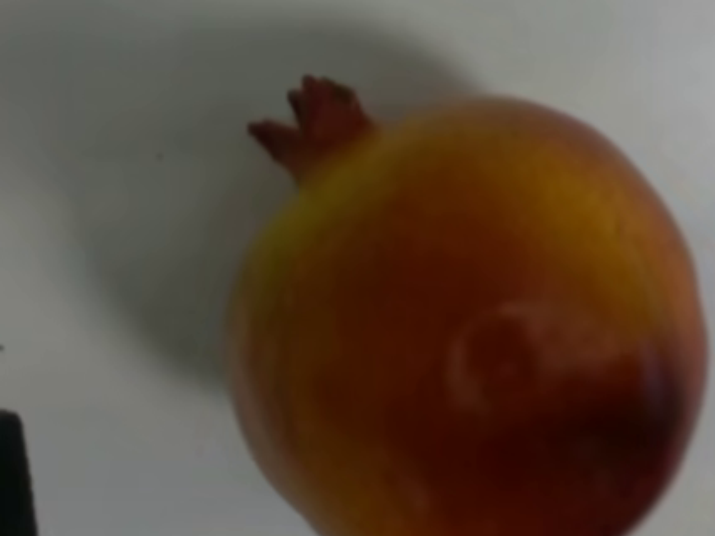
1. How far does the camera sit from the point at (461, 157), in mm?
Roughly 128 millimetres from the viewpoint.
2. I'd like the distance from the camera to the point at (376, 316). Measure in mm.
Depth: 124 millimetres.
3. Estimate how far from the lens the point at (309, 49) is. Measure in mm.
The point at (309, 49) sits about 172 millimetres away.
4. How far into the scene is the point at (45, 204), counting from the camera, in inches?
Its depth is about 6.8 inches.
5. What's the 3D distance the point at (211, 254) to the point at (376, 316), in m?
I get 0.063 metres.
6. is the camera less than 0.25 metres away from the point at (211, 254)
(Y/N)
Y
